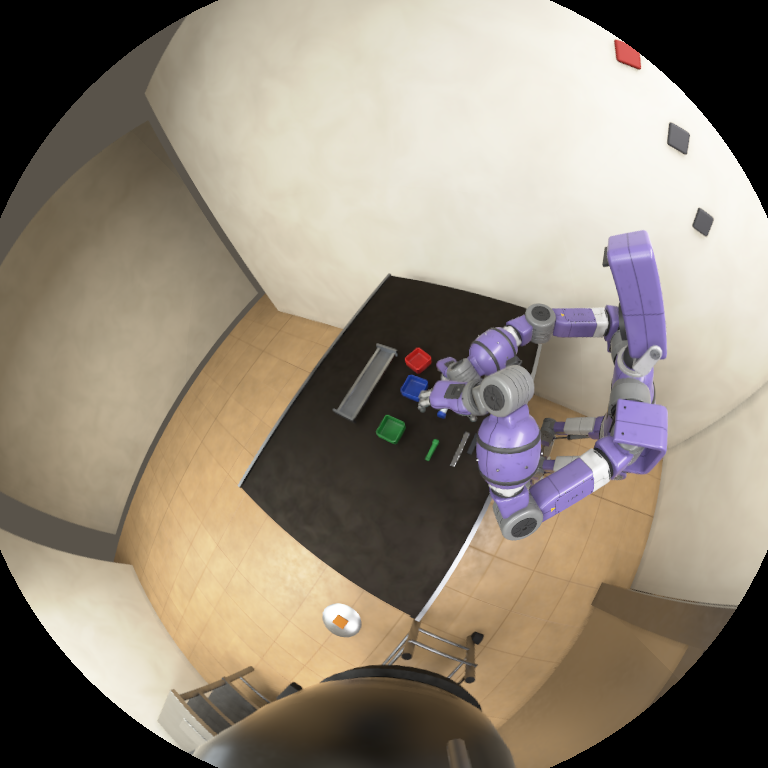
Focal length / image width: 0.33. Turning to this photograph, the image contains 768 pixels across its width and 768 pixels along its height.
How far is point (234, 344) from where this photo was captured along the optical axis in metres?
2.730

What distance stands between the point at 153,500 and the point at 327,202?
3.500 m

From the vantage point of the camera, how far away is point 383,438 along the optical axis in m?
0.816

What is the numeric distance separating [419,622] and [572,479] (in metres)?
1.321

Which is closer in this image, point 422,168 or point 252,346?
point 422,168

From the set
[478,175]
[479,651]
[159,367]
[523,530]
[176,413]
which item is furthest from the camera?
[176,413]

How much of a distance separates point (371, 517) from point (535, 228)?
1204 mm

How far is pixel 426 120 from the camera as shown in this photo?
545mm

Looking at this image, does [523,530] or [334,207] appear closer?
[523,530]

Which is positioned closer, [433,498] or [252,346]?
[433,498]

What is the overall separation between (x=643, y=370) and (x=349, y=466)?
87.9 centimetres

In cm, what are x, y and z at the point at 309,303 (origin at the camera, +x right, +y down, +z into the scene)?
(-71.5, -77.2, 226.4)

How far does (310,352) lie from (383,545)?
1.964 metres

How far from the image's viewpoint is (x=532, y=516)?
38.4cm

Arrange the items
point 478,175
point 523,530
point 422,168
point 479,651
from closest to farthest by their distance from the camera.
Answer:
point 523,530 → point 478,175 → point 422,168 → point 479,651

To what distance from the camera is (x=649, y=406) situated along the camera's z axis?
1.029 ft

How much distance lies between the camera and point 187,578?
1.368 metres

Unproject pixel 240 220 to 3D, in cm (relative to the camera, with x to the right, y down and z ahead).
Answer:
(-119.9, -136.6, 155.5)

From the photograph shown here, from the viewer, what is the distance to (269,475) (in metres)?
0.851

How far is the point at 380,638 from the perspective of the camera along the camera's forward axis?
1.022 m

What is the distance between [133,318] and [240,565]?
277.0cm

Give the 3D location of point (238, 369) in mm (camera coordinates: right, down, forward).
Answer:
(-1613, -161, 2474)

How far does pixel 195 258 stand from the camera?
2183 millimetres
